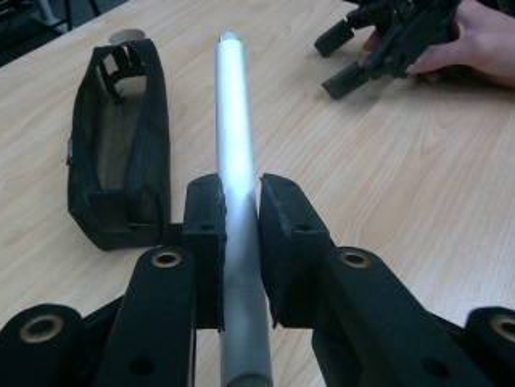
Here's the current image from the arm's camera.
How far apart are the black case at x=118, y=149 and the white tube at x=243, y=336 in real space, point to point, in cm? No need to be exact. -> 28 cm.
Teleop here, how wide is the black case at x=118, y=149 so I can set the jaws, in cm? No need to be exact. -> 7 cm.
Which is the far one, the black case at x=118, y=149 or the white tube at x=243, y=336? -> The black case.
